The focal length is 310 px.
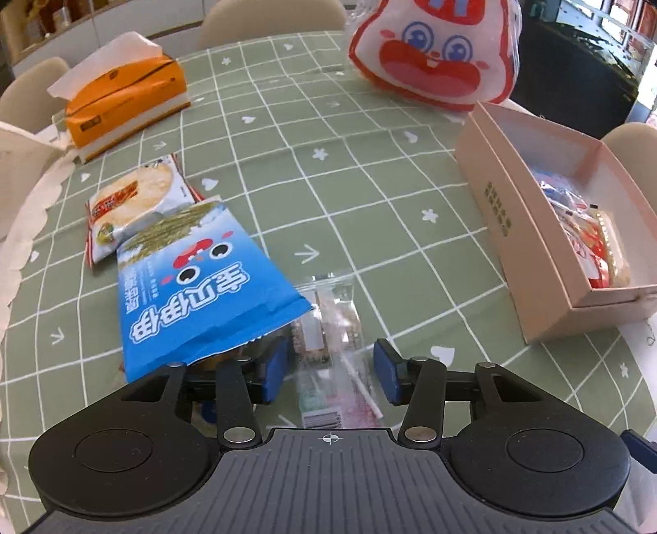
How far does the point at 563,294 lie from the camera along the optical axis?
138mm

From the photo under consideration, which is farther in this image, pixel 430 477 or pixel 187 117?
pixel 187 117

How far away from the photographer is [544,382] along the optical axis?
15.5 cm

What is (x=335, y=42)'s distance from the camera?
40.3 cm

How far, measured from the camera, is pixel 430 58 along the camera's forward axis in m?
0.275

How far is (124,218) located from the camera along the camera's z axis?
194 millimetres

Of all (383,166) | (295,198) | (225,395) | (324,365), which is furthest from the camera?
(383,166)

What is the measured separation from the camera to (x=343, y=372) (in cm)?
13.9

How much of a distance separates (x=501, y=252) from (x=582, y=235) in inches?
3.33

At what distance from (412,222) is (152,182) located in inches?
8.20

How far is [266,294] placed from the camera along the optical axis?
0.134 metres

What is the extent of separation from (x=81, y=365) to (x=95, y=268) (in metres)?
0.079

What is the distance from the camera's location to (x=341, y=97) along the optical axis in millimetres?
329

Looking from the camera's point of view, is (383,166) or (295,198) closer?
(295,198)

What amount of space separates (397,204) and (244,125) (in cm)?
18.5

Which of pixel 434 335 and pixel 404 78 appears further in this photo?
pixel 404 78

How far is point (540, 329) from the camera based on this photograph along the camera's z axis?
0.515 feet

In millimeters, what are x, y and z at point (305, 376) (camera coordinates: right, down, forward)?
(-11, 49, 139)

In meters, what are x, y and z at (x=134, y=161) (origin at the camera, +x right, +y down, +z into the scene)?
(-0.205, -0.116, 0.261)

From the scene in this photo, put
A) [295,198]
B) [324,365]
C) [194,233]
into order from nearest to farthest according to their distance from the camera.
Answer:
[324,365] → [194,233] → [295,198]

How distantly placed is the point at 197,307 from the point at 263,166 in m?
0.163

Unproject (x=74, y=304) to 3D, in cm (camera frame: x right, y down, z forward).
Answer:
(-19.3, 2.5, 17.2)

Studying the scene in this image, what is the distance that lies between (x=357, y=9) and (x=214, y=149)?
0.817 ft
